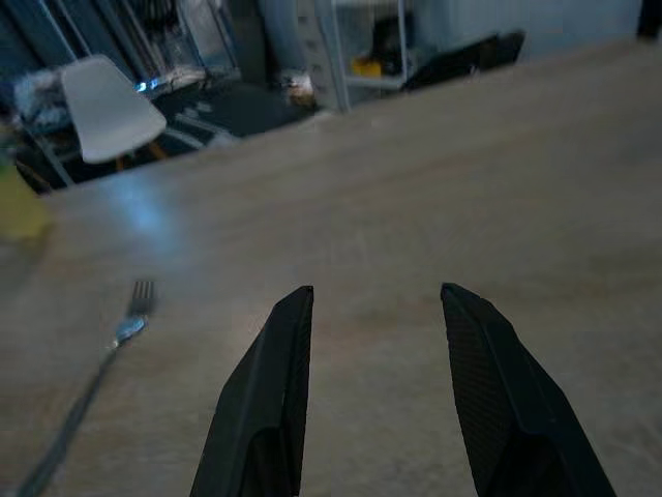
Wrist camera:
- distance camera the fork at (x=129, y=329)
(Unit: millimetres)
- The camera is 327 mm from the fork at (x=129, y=329).
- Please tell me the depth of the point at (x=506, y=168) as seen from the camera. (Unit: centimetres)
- 36.9 cm.
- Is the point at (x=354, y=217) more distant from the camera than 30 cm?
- Yes
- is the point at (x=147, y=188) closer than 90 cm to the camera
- Yes
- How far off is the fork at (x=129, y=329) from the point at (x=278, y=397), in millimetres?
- About 301 mm.
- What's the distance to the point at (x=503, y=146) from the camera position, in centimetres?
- 40.1 cm or so.
